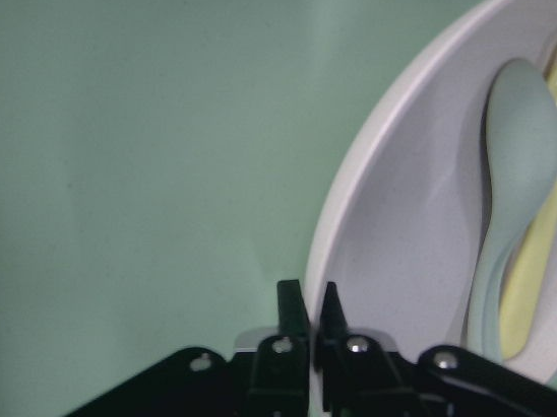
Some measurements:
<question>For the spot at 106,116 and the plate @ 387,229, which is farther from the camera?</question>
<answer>The plate @ 387,229</answer>
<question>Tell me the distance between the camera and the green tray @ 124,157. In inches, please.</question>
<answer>5.8 inches</answer>
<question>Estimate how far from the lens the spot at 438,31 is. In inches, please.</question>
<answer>7.7 inches</answer>
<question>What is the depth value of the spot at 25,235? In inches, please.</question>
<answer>5.4 inches</answer>
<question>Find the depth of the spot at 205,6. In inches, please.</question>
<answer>5.7 inches</answer>
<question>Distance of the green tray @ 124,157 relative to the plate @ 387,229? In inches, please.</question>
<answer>3.8 inches</answer>
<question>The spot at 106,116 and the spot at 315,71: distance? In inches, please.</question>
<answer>3.0 inches</answer>
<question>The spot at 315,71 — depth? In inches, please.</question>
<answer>6.8 inches</answer>
